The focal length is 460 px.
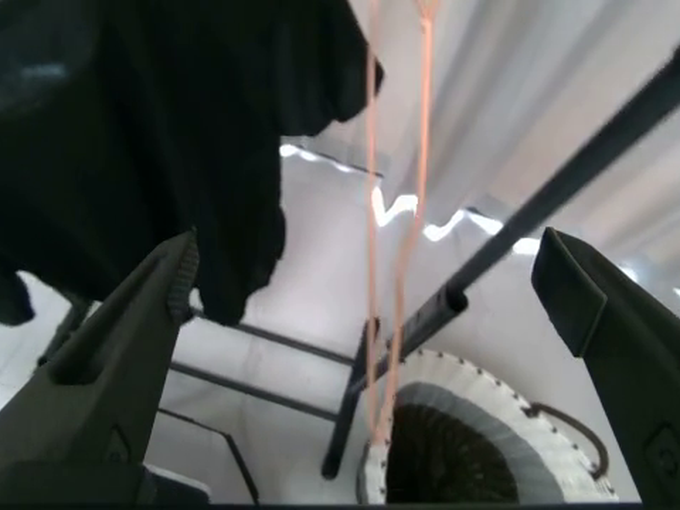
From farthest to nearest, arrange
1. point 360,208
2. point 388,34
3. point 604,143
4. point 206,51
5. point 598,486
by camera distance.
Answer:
point 360,208, point 388,34, point 598,486, point 206,51, point 604,143

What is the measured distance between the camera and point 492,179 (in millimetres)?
1267

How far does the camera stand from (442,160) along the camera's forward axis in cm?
123.5

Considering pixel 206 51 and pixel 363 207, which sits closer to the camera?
pixel 206 51

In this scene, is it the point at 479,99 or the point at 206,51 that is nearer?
the point at 206,51

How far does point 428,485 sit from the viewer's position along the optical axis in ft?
3.51

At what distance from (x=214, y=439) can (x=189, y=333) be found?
26.7 centimetres

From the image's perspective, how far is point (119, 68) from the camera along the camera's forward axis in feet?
1.18

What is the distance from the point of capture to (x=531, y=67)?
36.21 inches

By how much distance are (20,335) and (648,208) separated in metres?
1.57

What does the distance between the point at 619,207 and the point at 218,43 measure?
44.11 inches

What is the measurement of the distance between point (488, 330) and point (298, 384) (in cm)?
56.1

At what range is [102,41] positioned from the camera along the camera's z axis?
1.092ft

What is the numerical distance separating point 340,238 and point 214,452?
0.65 meters

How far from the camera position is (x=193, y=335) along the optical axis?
116.3cm

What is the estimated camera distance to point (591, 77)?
35.29 inches

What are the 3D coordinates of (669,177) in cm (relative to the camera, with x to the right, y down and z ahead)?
(74.6, -17.5, 103.7)

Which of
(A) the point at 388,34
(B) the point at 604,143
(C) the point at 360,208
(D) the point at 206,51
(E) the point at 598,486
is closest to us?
(B) the point at 604,143

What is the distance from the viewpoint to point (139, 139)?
1.372 feet

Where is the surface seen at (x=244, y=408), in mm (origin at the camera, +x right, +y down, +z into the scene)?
(-234, 376, 1116)

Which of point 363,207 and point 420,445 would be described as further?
point 363,207

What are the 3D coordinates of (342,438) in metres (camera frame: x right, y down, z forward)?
(0.005, 0.440, 1.100)

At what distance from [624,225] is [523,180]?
292 millimetres
